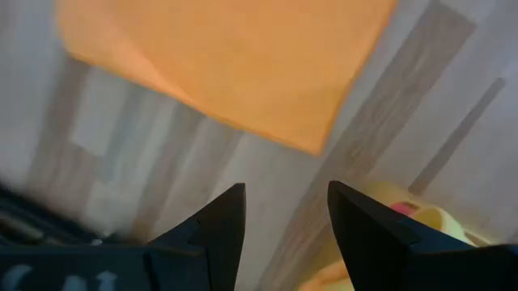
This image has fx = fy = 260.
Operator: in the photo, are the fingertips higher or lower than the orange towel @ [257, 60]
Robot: lower
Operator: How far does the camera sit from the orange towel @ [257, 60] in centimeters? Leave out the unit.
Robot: 25.3
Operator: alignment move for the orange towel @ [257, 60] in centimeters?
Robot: left: 1.4; up: 4.9
